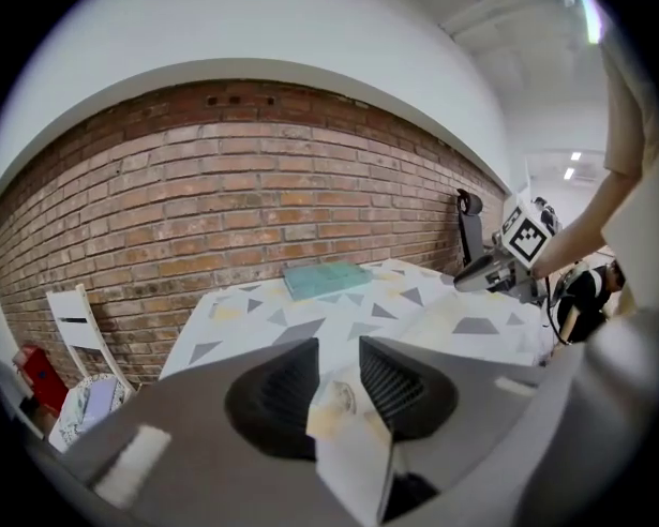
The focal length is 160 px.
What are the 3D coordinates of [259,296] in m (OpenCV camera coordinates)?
(-0.198, 0.094, 0.434)

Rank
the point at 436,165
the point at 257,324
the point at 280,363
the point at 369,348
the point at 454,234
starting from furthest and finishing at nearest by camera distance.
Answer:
the point at 454,234
the point at 436,165
the point at 257,324
the point at 369,348
the point at 280,363

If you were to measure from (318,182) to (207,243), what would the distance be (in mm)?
420

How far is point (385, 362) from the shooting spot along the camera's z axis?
7.3 cm

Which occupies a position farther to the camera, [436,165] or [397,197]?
[436,165]

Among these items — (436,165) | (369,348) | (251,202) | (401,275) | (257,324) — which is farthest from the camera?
(436,165)

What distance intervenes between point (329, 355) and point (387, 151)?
78.2 centimetres

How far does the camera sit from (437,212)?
0.833m

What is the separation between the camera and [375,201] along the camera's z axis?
2.091 ft

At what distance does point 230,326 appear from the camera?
301 mm

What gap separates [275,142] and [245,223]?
28.1 centimetres

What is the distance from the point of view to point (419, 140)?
660 mm

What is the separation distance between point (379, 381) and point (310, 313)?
290 millimetres

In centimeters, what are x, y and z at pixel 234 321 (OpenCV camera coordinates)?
(-21.0, 13.0, 31.6)

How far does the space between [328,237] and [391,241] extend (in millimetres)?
325

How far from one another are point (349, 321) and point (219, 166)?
563 millimetres

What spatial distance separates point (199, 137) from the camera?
33.3cm

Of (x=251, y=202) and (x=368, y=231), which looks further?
(x=368, y=231)

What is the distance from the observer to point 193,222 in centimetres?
39.7

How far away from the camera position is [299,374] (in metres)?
0.081

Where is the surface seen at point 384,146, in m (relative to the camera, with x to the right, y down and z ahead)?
(0.239, -0.515, 0.590)

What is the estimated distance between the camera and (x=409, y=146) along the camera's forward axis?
25.33 inches

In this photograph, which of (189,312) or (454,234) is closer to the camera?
(189,312)
